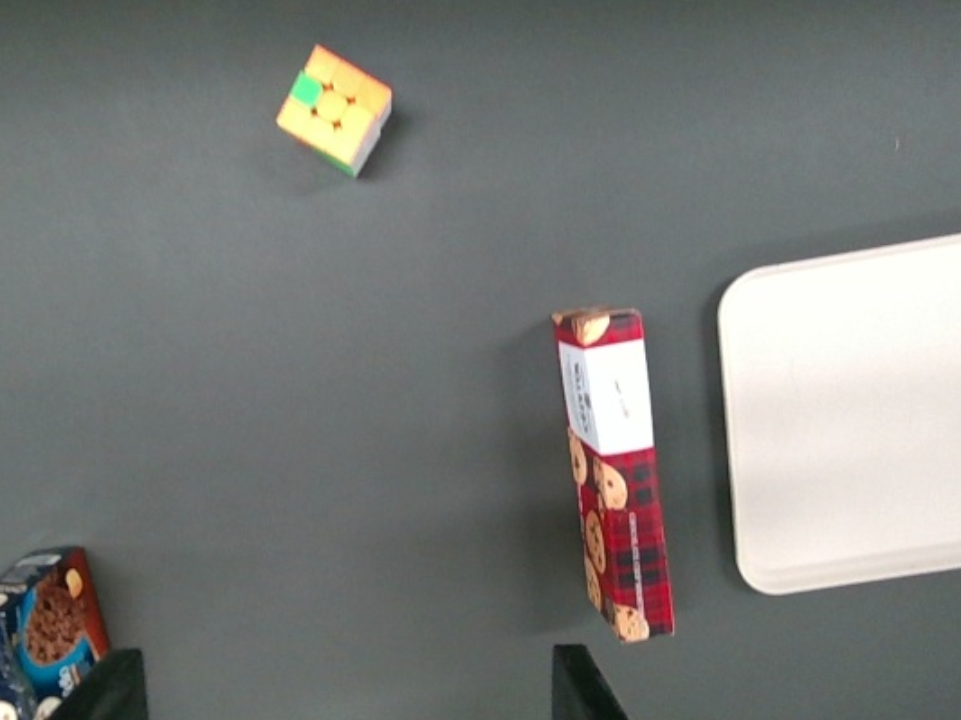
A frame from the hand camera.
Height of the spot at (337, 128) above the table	4.9 centimeters
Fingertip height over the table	40.1 centimeters
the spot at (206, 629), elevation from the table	0.0 centimeters
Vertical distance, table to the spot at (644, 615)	9.0 centimeters
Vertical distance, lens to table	55.0 centimeters
